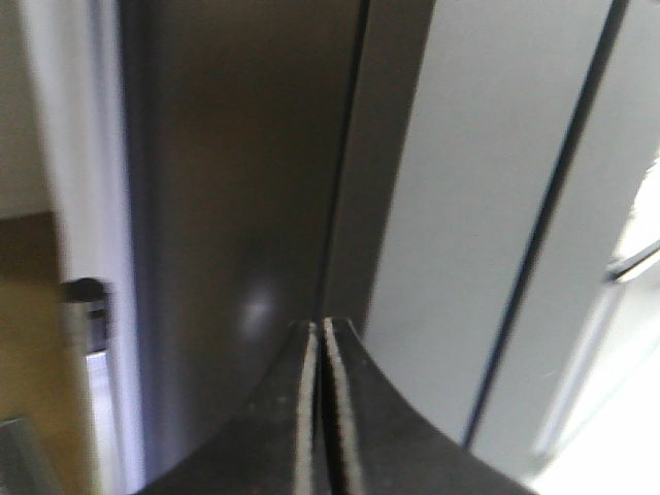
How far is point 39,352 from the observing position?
7.559 feet

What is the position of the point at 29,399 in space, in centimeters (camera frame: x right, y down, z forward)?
(-116.6, 70.4, 207.9)

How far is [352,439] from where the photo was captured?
2.80 inches

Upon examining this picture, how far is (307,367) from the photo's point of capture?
0.303ft

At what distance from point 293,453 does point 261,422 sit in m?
0.01

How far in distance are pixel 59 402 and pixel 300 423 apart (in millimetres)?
2375

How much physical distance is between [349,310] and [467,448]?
0.90m

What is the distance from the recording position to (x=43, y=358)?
89.62 inches

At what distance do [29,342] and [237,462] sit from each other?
105.05 inches

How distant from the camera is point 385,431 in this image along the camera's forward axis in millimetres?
73

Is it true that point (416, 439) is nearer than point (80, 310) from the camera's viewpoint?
Yes

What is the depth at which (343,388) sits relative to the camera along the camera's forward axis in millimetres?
86

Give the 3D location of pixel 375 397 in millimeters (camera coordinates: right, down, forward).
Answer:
(9, 28, 83)

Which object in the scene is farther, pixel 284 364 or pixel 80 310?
pixel 80 310

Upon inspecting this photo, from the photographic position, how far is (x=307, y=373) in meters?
0.09

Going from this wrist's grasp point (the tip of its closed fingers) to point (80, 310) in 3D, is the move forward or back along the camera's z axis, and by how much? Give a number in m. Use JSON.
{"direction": "forward", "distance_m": 0.866}

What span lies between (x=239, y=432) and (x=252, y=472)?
1.2cm

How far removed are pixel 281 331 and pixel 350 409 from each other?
820 mm

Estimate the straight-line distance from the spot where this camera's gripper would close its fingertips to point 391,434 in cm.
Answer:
5.0

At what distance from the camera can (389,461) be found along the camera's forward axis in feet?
0.21

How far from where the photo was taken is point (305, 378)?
89 millimetres

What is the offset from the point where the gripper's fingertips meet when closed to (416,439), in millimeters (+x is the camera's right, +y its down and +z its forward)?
(13, -1, -50)

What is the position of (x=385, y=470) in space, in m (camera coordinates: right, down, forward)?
(0.008, 0.030, 0.062)
